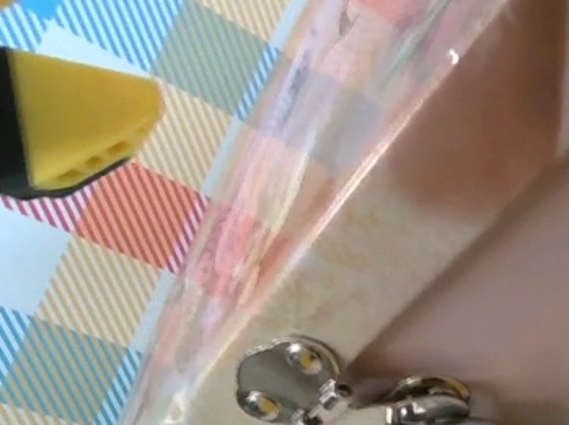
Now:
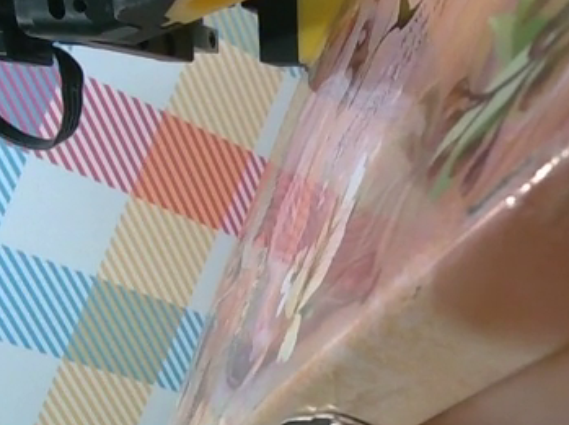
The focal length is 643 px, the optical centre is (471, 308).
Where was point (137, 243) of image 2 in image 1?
[78, 282]
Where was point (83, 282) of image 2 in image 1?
[20, 322]
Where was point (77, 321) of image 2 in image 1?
[12, 362]
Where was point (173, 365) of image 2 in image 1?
[112, 405]
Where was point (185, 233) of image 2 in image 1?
[128, 272]
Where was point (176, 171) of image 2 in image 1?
[121, 211]
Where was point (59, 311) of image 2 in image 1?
out of view
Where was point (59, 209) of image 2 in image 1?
out of view
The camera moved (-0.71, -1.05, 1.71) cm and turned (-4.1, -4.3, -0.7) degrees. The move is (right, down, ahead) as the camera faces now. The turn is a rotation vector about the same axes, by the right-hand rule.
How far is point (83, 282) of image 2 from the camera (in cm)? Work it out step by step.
Same point in image 1: (20, 322)
Lens distortion: too large to triangulate
Depth by eye ≈ 62.0 cm
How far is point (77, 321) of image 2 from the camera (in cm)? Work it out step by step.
Same point in image 1: (12, 362)
Lens distortion: too large to triangulate
Depth by eye ≈ 62.4 cm
